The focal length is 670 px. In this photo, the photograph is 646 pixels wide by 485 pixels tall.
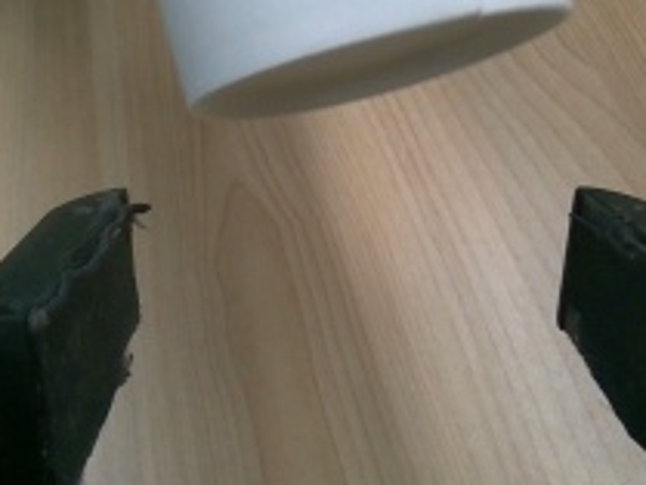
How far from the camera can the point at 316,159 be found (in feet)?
0.749

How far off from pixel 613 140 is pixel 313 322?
0.371 ft

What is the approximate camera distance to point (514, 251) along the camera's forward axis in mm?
201

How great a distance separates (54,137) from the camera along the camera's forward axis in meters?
0.250

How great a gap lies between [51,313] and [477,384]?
137 millimetres

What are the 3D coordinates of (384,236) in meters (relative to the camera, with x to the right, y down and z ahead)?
(0.019, -0.002, 0.209)

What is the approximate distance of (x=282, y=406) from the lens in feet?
0.610

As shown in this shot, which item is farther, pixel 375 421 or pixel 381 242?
pixel 381 242

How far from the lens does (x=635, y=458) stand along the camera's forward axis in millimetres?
169

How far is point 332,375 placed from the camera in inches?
7.44

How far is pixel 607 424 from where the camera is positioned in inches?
6.84

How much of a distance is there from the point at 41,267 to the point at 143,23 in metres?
0.228

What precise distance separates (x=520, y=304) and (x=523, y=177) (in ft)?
0.145

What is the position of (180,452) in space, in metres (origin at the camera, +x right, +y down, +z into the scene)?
(-0.038, 0.056, 0.183)

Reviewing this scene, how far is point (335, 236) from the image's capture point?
0.212 metres

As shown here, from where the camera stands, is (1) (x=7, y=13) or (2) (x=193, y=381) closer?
(2) (x=193, y=381)

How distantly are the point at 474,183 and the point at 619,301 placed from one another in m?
0.131

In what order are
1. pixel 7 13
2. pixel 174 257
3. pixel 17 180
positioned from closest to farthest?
pixel 174 257
pixel 17 180
pixel 7 13

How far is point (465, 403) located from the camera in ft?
0.593

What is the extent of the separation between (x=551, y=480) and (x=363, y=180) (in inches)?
4.05

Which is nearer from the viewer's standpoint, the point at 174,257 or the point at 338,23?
the point at 338,23

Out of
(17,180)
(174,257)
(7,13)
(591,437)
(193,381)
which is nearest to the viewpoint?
(591,437)

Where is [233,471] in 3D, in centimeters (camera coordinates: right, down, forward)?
(-2.4, 5.9, 17.9)
